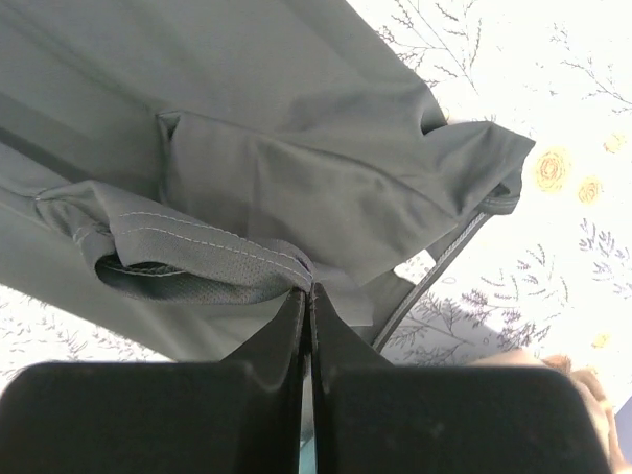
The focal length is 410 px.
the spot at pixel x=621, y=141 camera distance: 11.6 inches
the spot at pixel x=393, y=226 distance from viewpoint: 10.0 inches
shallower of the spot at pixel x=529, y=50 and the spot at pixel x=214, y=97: The spot at pixel x=214, y=97
